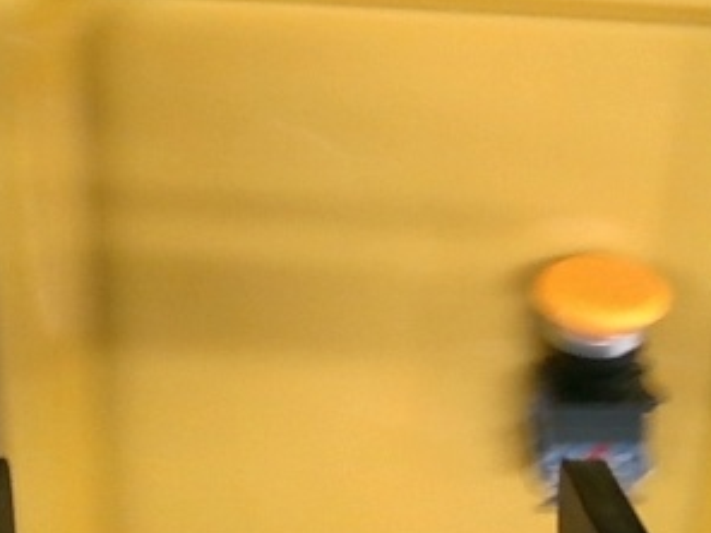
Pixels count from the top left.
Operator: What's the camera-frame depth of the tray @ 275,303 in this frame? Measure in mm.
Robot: Roughly 320 mm from the viewpoint.
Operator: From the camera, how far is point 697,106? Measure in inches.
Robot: Close to 11.4 in.
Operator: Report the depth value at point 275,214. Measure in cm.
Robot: Depth: 30.6 cm.
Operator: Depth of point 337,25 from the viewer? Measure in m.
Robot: 0.280 m from the camera.
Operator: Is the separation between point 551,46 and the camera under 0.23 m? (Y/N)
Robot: N
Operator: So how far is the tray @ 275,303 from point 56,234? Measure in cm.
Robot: Around 7.6 cm.
